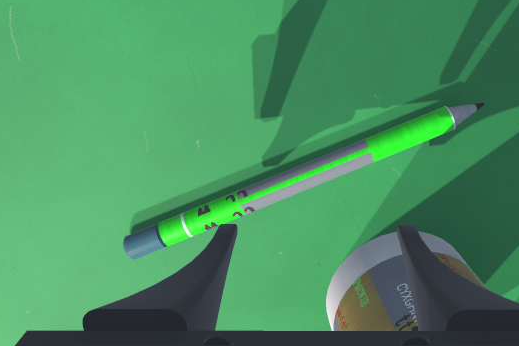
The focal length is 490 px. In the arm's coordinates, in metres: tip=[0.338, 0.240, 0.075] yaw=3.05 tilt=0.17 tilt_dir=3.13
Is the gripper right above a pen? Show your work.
Pen: pixel (296, 180)
Spot straight below the gripper: (304, 190)
Error right in the picture: about -0.004 m
Error up in the picture: about 0.008 m
Picture right, in the arm's axes = (cos(yaw), sin(yaw)) = (cos(3.05), sin(3.05)) = (-0.996, 0.091)
Picture up, in the arm's axes = (-sin(yaw), cos(yaw)) = (-0.091, -0.996)
Move = error right * picture right + error up * picture up = -0.004 * (-0.996, 0.091) + 0.008 * (-0.091, -0.996) = (0.003, -0.008) m
Target = tip + move = (0.338, 0.240) + (0.003, -0.008) = (0.341, 0.232) m
Distance to move = sqrt(0.003^2 + (-0.008)^2) = 0.009 m
Lined up (within 0.02 m)? 0.009 < 0.02, so yes
